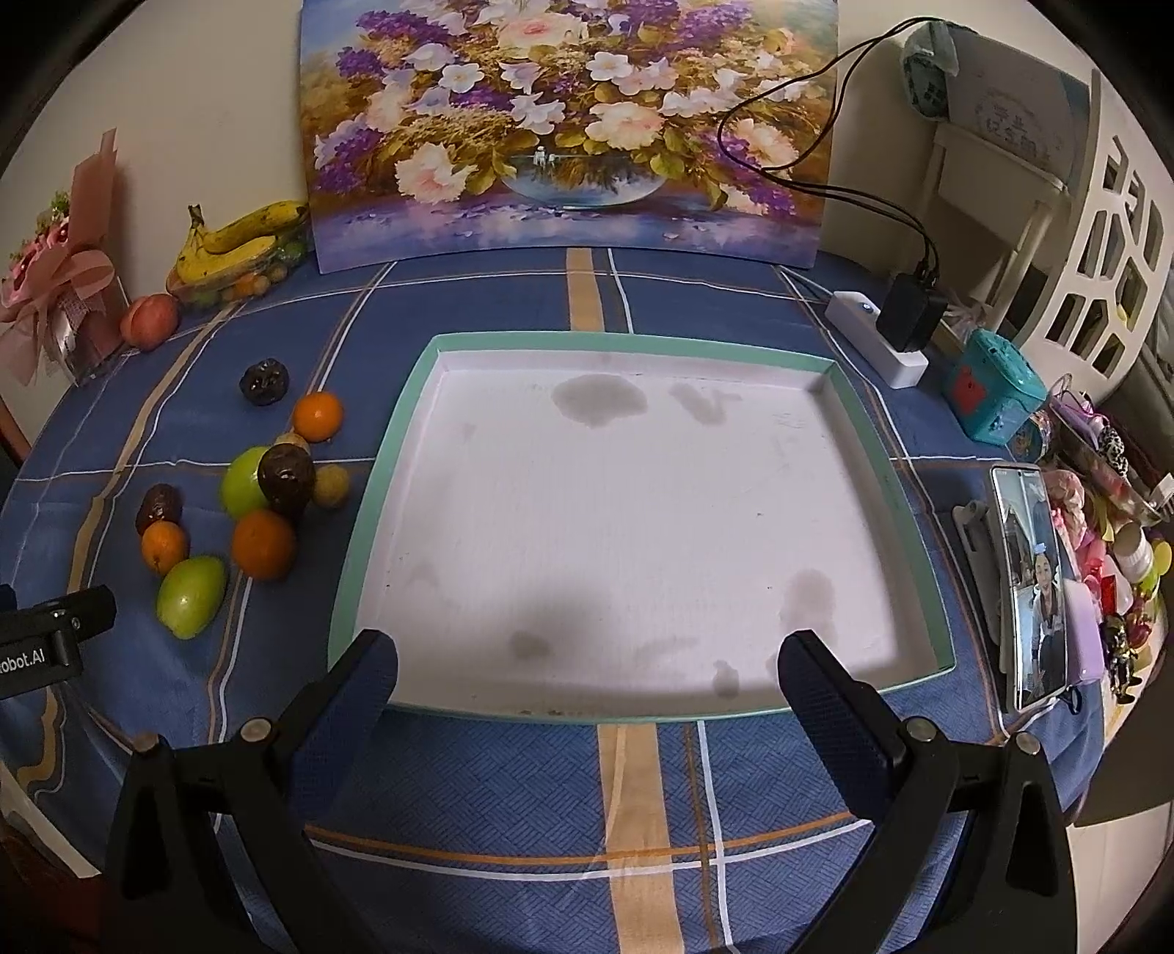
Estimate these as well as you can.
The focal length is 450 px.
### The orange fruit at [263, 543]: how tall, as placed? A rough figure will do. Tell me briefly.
I'd say 1 in.

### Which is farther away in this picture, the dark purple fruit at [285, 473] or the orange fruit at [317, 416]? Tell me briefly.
The orange fruit is farther.

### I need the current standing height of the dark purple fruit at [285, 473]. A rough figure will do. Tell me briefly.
I'd say 2 in.

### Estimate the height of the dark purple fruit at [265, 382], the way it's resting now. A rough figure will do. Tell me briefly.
Its top is 1 in up.

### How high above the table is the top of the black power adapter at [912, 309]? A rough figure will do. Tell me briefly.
Its top is 4 in up.

